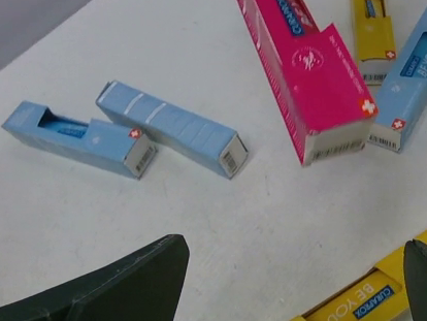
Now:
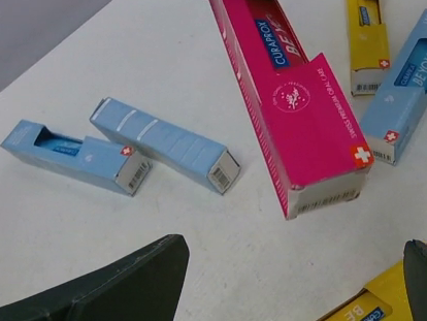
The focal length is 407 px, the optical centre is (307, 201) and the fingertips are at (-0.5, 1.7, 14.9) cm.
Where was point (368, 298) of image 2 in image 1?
[378, 276]
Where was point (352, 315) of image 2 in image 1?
[362, 292]
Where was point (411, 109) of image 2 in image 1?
[416, 99]
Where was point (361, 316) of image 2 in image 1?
[371, 293]
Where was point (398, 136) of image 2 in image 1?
[405, 124]
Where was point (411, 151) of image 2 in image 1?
[415, 139]
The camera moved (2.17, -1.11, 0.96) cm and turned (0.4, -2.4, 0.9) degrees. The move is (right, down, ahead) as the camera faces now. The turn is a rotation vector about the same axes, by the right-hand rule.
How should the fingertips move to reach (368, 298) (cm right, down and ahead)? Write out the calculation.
Same point in image 1: (378, 276)
Lens distortion: small
With the camera's turn undone = (378, 276) rotated by (-0.4, 2.4, -0.9) degrees = (397, 278)
Disparity in x = 397 − 368 = 29 px
Pixels from centre = 397 − 307 = 90 px
Depth = (focal length × move right − pixels from centre × move ahead) / disparity = (407 × 2.17 − 90 × 0.96) / 29 = (883.19 − 86.4) / 29 = 796.79 / 29 = 27.5 cm
Right of the camera = (x − centre x) × depth / focal length = (368 − 307) × 27.5 / 407 = 4.1 cm
Down from the camera = (y − centre y) × depth / focal length = (298 − 201) × 27.5 / 407 = 6.6 cm
From the fingertips = (right, down, depth) − fingertips = (4.1, 6.6, 27.5) − (-0.5, 1.7, 14.9) = (4.6, 4.9, 12.6) cm
Between the fingers? no
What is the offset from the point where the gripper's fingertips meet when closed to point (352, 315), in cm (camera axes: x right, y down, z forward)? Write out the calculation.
Same point in image 1: (362, 292)
Lens distortion: small
With the camera's turn undone = (362, 292) rotated by (-0.4, 2.4, -0.9) degrees = (381, 295)
Disparity in x = 381 − 352 = 29 px
Pixels from centre = 381 − 307 = 74 px
Depth = (focal length × move right − pixels from centre × move ahead) / disparity = (407 × 2.17 − 74 × 0.96) / 29 = (883.19 − 71.04) / 29 = 812.15 / 29 = 28.0 cm
Right of the camera = (x − centre x) × depth / focal length = (352 − 307) × 28.0 / 407 = 3.1 cm
Down from the camera = (y − centre y) × depth / focal length = (315 − 201) × 28.0 / 407 = 7.8 cm
From the fingertips = (right, down, depth) − fingertips = (3.1, 7.8, 28.0) − (-0.5, 1.7, 14.9) = (3.6, 6.1, 13.1) cm
Between the fingers? no
